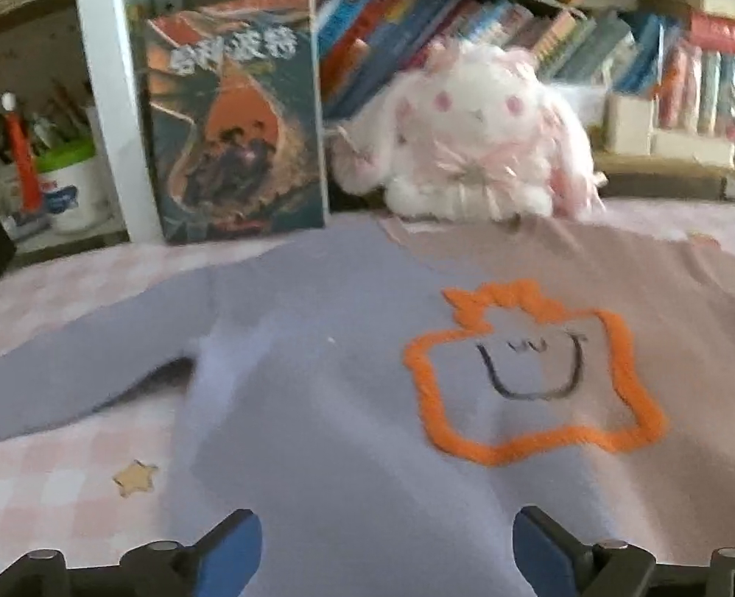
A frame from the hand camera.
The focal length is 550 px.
In three-dimensional space, how far apart are the point at (495, 189) and the desk near (18, 511)?
about 44.3 centimetres
camera to the point at (577, 506) distance pls
about 21.3 centimetres
In terms of distance to the camera, which is greater: the desk near (18, 511) or the point at (557, 73)?
the point at (557, 73)
What's the camera's distance to the point at (258, 124)?
about 47.5 centimetres
